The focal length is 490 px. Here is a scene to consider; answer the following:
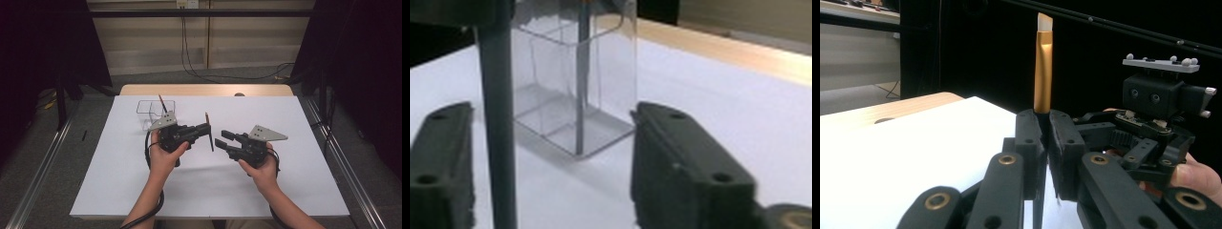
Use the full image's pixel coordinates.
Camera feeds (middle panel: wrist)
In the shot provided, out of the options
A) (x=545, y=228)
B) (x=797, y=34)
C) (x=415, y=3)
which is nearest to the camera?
(x=415, y=3)

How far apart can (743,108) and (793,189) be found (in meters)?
0.10

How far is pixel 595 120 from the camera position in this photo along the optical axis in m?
0.34

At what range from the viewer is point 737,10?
1.70m

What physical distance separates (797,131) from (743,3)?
1391 millimetres

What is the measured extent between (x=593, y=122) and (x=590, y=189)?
0.05 m

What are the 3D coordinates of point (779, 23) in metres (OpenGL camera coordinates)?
(0.503, 0.280, -1.626)

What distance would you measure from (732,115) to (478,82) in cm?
23.3

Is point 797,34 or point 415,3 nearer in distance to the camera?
point 415,3

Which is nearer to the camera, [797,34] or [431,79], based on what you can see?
[431,79]

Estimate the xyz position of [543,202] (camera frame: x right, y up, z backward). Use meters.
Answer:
(-0.042, -0.056, -0.304)

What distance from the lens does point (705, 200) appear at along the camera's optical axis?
75 millimetres

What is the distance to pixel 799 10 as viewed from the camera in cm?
157.0

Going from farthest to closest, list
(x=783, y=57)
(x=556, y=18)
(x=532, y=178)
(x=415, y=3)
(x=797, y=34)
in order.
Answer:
(x=797, y=34), (x=783, y=57), (x=556, y=18), (x=532, y=178), (x=415, y=3)

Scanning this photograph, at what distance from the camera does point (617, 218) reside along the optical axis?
29.1 cm

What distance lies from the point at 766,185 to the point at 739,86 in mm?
131

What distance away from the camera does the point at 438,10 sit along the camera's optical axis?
0.11 metres

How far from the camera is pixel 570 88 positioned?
31.7 cm

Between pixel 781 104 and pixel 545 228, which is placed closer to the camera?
pixel 545 228

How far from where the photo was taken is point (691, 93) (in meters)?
0.42

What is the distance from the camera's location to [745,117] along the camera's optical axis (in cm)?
38.5

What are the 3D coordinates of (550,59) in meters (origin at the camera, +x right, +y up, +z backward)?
(-0.040, 0.036, -0.317)

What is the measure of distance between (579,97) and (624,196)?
70mm
